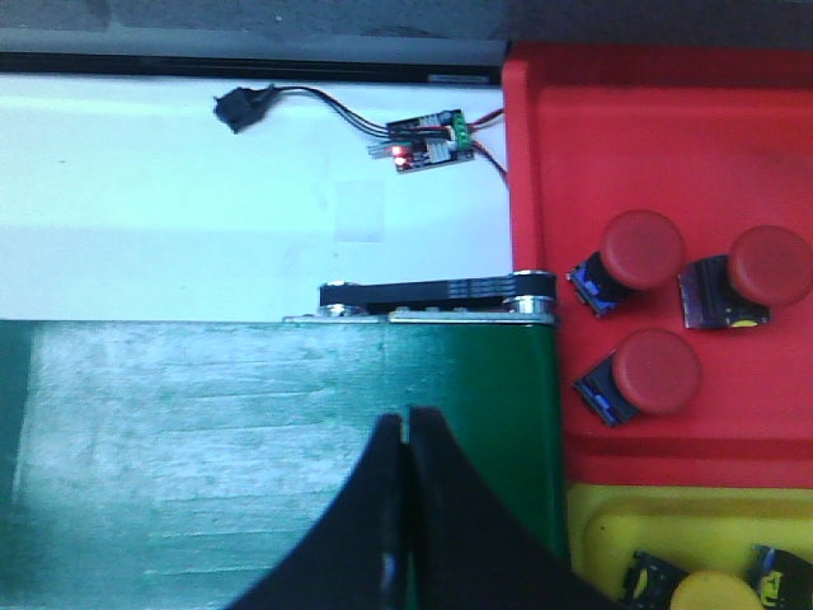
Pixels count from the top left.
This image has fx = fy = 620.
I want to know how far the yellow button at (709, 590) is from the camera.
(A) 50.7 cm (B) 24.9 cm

B

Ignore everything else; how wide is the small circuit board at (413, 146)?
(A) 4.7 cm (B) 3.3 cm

B

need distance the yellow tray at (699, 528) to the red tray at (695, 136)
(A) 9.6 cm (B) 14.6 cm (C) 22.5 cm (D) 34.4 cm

C

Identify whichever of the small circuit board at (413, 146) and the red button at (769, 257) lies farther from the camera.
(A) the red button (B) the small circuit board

B

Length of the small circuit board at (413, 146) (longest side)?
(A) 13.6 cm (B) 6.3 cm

B

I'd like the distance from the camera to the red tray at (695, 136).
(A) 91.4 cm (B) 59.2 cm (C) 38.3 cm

C

